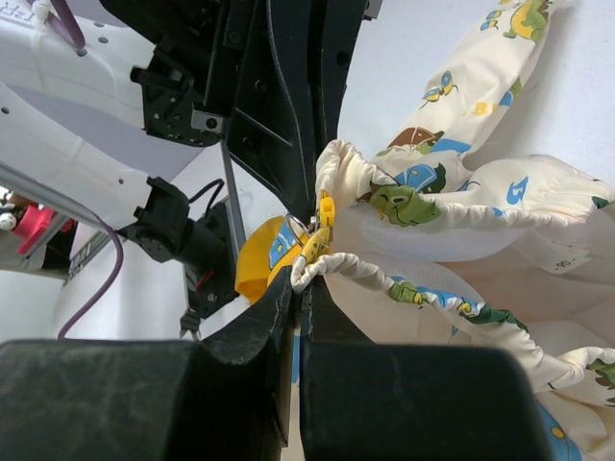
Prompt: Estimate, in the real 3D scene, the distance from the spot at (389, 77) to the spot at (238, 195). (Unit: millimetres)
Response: 291 mm

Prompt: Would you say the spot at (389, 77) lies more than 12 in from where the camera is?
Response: Yes

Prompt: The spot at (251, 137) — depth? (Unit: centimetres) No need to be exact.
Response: 19 cm

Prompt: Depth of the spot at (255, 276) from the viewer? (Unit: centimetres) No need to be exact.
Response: 41 cm

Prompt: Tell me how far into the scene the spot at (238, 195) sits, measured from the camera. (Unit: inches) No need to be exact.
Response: 24 in

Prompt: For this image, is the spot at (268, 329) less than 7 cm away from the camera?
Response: No

